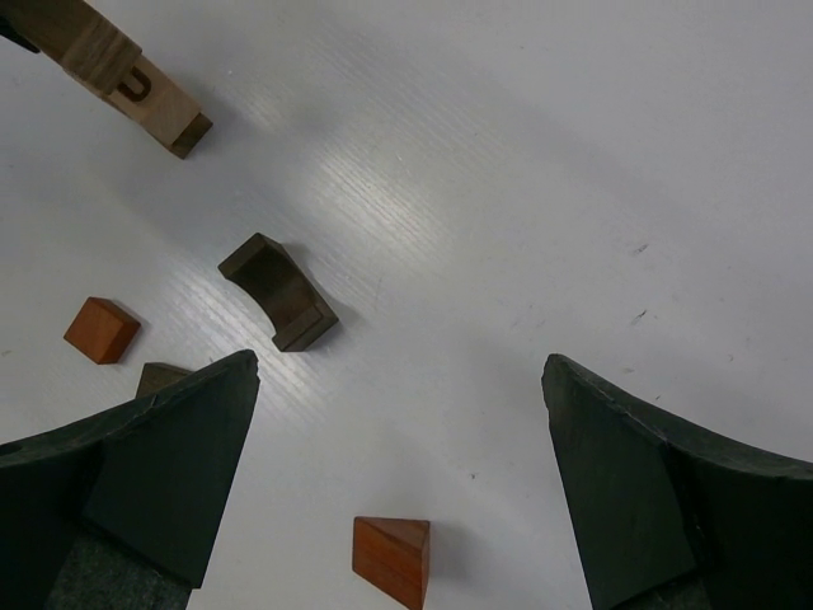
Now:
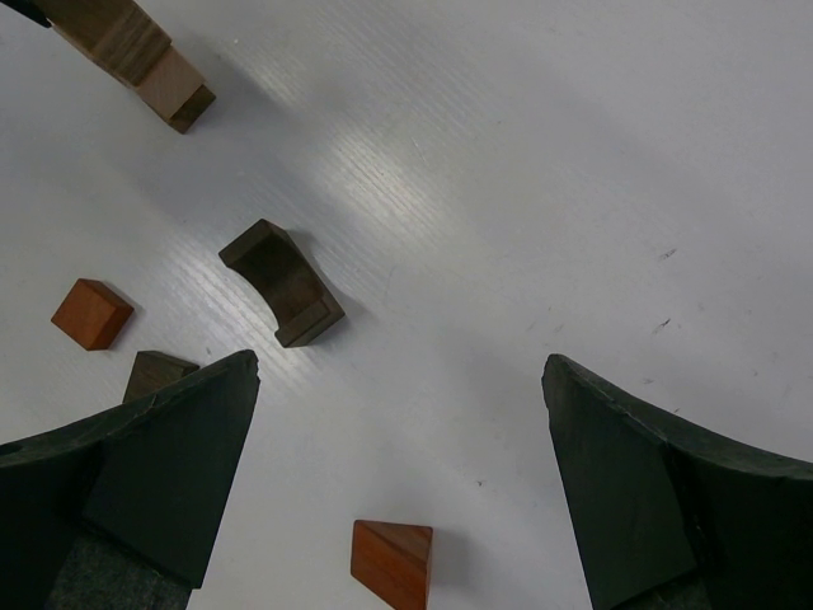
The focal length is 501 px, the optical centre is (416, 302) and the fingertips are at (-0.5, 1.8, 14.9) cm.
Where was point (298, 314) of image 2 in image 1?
[294, 320]
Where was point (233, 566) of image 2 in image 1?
[239, 567]
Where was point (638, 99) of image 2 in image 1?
[603, 107]
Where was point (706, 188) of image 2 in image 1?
[672, 186]
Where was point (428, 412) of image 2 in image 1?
[421, 409]
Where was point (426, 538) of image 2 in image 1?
[422, 530]
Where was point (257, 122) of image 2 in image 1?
[251, 145]
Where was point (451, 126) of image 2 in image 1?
[431, 140]
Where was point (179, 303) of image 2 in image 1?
[183, 316]
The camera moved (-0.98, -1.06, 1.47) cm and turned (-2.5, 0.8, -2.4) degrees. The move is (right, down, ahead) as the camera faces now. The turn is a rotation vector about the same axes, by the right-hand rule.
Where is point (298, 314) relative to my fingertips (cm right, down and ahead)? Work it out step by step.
Match in image 1: (294, 320)
Lens distortion: small
Corrected for the turn = (294, 320) rotated by (2.5, -0.8, 2.4) degrees = (286, 293)
Parallax in y = 293 - 314 = -21 px
Pixels from centre = 293 - 302 = -9 px
Depth = (focal length · move down - pixels from centre · move ahead) / parallax = (501 · (-1.06) - (-9) · 1.47) / (-21) = (-531.06 - (-13.23)) / (-21) = -517.83 / (-21) = 24.7 cm
Right of the camera = (x - centre x) · depth / focal length = (298 - 416) · 24.7 / 501 = -5.8 cm
Down from the camera = (y - centre y) · depth / focal length = (314 - 302) · 24.7 / 501 = 0.6 cm
From the fingertips = (right, down, depth) - fingertips = (-5.8, 0.6, 24.7) - (-0.5, 1.8, 14.9) = (-5.3, -1.2, 9.8) cm
Between the fingers? no
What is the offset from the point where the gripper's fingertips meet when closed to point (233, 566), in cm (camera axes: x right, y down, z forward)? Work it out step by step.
Match in image 1: (239, 567)
Lens distortion: small
Corrected for the turn = (239, 567) rotated by (2.5, -0.8, 2.4) degrees = (225, 533)
Parallax in y = 533 - 566 = -33 px
Pixels from centre = 533 - 302 = 231 px
Depth = (focal length · move down - pixels from centre · move ahead) / parallax = (501 · (-1.06) - 231 · 1.47) / (-33) = (-531.06 - 339.57) / (-33) = -870.63 / (-33) = 26.4 cm
Right of the camera ≈ -9.8 cm
Down from the camera ≈ 14.1 cm
From the fingertips = (right, down, depth) - fingertips = (-9.8, 14.1, 26.4) - (-0.5, 1.8, 14.9) = (-9.3, 12.3, 11.5) cm
Between the fingers? no
